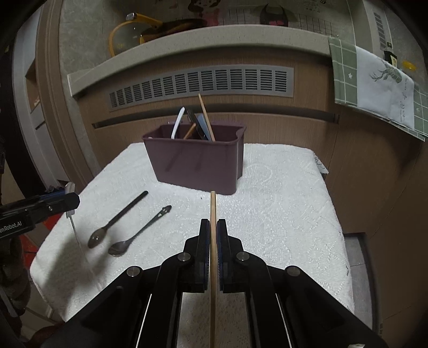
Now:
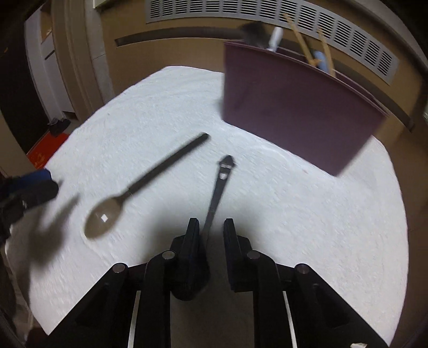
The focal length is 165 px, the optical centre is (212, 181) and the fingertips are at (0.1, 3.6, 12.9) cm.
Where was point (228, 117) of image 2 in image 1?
[159, 178]
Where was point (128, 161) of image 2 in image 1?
[108, 211]
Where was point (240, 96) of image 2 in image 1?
[168, 163]
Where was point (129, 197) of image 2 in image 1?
[109, 227]
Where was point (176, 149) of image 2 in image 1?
[131, 202]
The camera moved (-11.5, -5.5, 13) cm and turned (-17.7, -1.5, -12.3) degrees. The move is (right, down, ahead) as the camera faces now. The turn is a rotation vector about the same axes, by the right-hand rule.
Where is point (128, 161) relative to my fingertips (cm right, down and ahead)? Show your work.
In image 1: (108, 211)
Lens distortion: too large to triangulate
Depth ≈ 16.9 cm
Right of the camera ≈ -9.6 cm
Down from the camera ≈ -2.3 cm
From the fingertips = (right, down, depth) - fingertips = (-9.6, -2.3, 16.9) - (0.1, 3.6, 12.9) = (-9.7, -5.9, 4.0) cm
Would closing now pinch that exact spot? no
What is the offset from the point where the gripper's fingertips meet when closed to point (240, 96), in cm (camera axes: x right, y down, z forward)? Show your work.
In image 1: (168, 163)
Lens distortion: too large to triangulate
Depth ≈ 16.7 cm
Right of the camera ≈ 3.2 cm
Down from the camera ≈ -9.7 cm
From the fingertips = (right, down, depth) - fingertips = (3.2, -9.7, 16.7) - (0.1, 3.6, 12.9) = (3.1, -13.3, 3.8) cm
Would closing now pinch that exact spot? no
